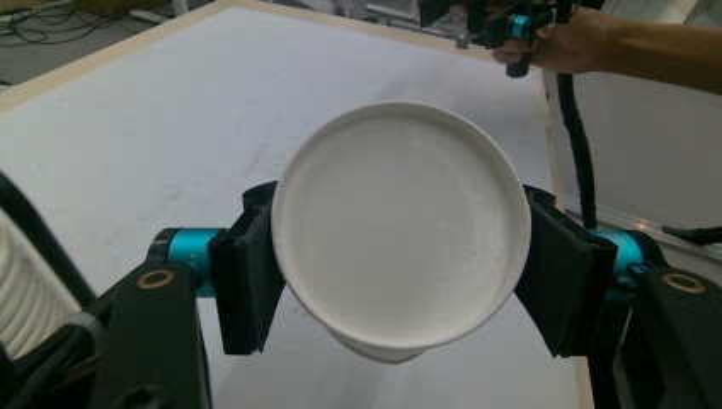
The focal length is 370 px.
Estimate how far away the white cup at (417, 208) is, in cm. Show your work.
Real size ≈ 5.4 cm
Endpoints: (312, 314), (488, 138)
Size in the image = √((488 - 312)² + (314 - 138)²) = 249 px
Depth = focal length · real size / size in the image = 370 · 5.4 / 249 = 8.0 cm
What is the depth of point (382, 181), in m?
0.085
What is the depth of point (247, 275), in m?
0.075
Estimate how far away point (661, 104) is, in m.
1.980
